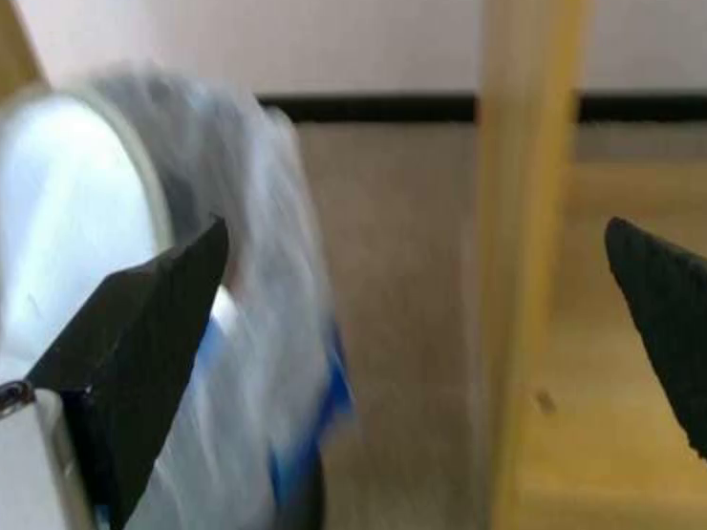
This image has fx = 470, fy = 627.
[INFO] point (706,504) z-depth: 34.4 cm
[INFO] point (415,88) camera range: 88.5 cm
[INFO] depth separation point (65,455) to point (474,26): 74.0 cm
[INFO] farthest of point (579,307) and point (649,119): point (649,119)
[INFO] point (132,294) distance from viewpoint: 8.9 cm
